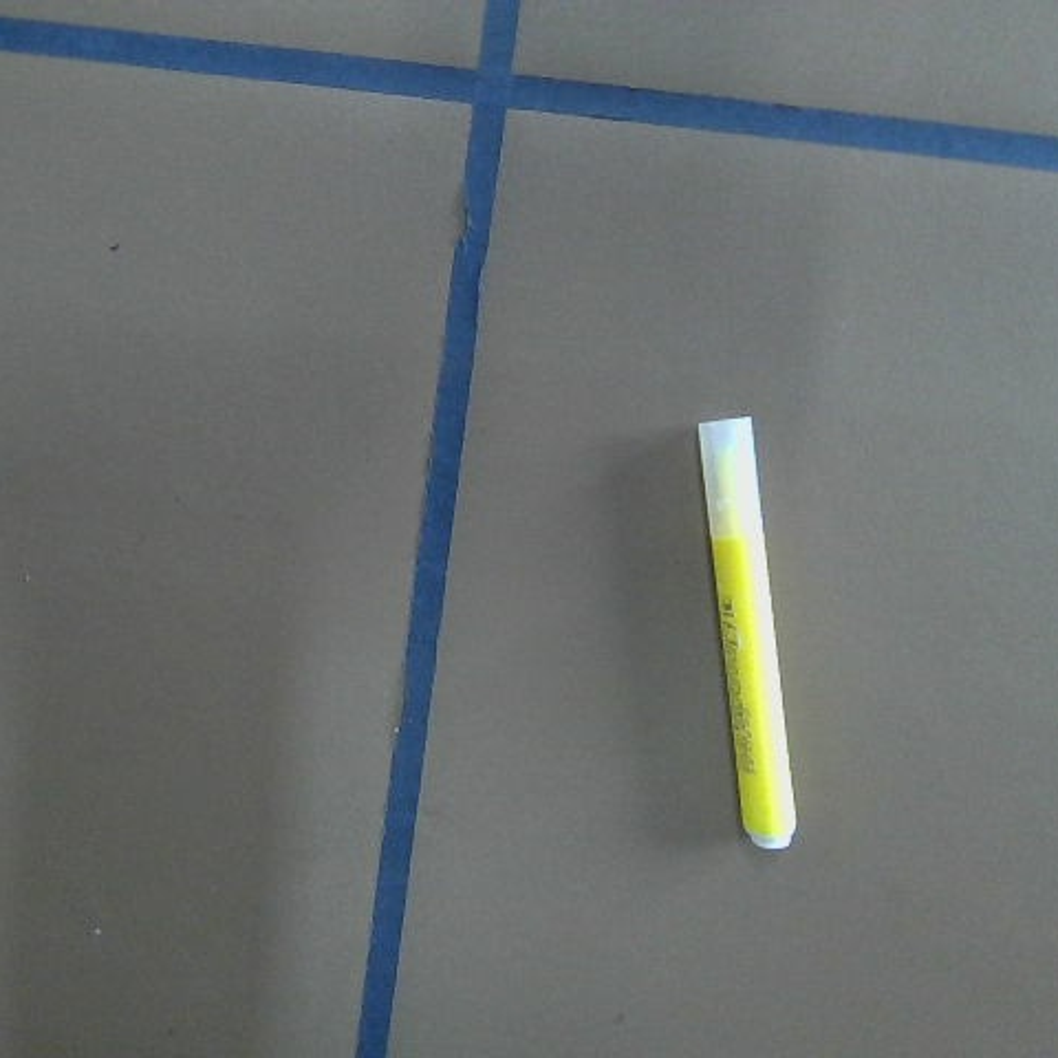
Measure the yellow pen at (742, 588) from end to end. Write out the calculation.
Physical size ≈ 13.4 cm
Edges: (724, 419), (771, 846)
Size in the image = √((771 - 724)² + (846 - 419)²) = 430 px
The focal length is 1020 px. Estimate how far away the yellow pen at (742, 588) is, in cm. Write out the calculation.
Depth = focal length × physical size / size in the image = 1020 × 13.4 / 430 = 31.8 cm
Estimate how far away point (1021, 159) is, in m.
0.308
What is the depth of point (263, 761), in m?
0.325
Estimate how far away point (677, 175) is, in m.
0.310
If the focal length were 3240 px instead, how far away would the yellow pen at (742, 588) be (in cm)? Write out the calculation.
Depth = focal length × physical size / size in the image = 3240 × 13.4 / 430 = 101.0 cm
